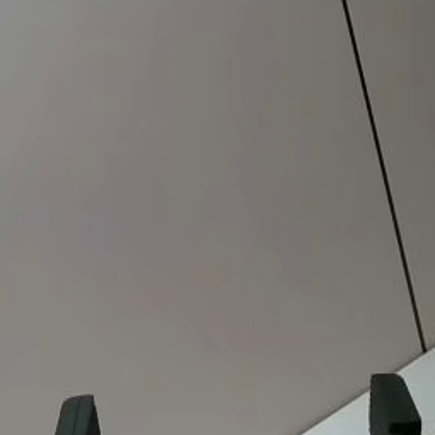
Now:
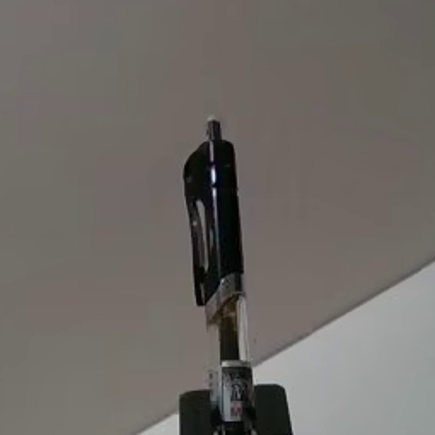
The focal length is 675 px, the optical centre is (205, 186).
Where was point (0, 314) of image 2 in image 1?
out of view
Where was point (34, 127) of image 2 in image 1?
out of view
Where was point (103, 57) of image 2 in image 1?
out of view
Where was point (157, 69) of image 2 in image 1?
out of view
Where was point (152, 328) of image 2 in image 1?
out of view
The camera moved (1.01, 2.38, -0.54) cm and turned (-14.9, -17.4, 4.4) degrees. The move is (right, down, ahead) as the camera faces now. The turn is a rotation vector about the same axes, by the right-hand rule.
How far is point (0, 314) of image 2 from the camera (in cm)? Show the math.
In image 1: out of view, so can't triangulate
Depth ~ 48.0 cm
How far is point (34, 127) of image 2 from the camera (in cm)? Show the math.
In image 1: out of view, so can't triangulate
Depth ~ 43.9 cm
